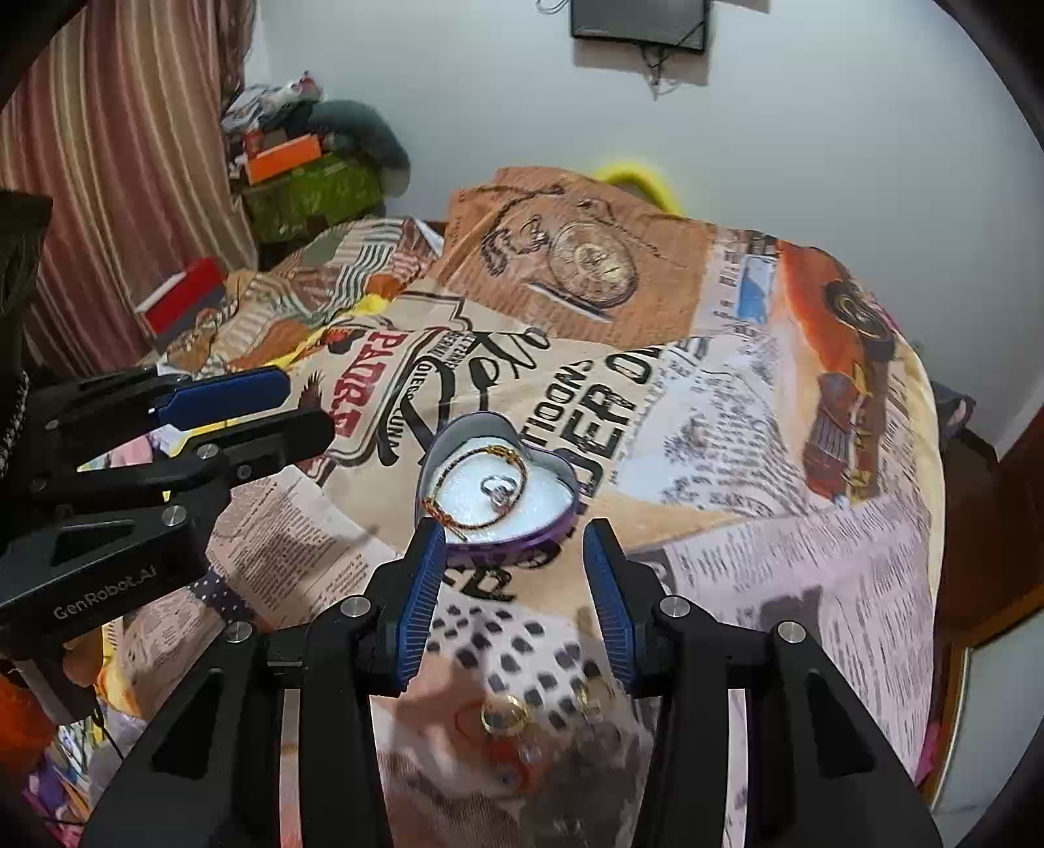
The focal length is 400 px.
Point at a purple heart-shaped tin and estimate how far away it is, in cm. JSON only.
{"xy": [456, 431], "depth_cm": 27.0}
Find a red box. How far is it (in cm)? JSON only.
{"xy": [186, 293], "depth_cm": 81.6}
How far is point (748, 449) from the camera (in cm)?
25.8
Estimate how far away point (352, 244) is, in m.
0.917
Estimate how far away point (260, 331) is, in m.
0.688
